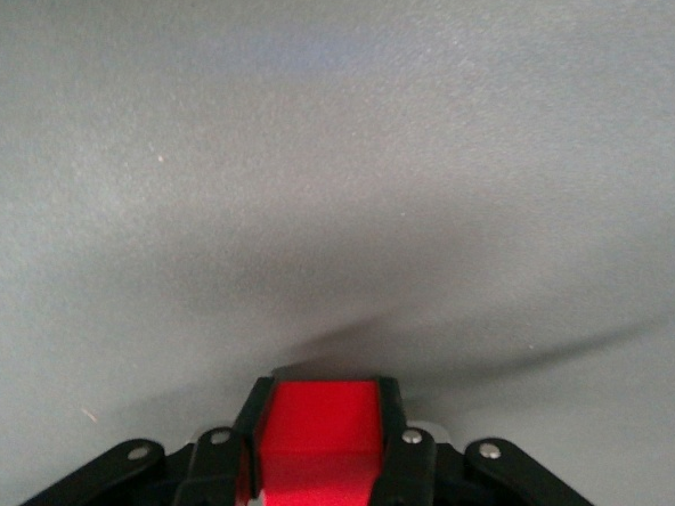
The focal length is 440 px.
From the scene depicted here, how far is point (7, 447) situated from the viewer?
168mm

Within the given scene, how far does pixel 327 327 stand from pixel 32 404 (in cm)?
11.4

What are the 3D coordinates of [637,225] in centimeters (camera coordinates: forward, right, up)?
(13.2, 9.2, 0.9)

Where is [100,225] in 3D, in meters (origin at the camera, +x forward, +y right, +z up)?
(0.144, -0.077, 0.009)

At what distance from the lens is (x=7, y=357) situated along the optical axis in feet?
0.519

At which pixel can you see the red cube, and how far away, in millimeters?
(318,434), 122 millimeters

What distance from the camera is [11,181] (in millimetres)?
142

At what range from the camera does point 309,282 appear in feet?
0.472

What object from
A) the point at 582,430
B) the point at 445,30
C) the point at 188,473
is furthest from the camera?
the point at 582,430

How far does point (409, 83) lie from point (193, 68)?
64 millimetres

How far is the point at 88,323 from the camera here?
0.153 metres

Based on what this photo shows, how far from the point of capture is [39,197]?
14.3 centimetres

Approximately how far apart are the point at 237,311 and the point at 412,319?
58mm

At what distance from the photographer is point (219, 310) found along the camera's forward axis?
0.148 m

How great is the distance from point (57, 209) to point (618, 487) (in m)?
0.215

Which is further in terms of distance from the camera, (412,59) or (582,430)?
(582,430)

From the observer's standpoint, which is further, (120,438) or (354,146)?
(120,438)

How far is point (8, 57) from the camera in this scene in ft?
0.434
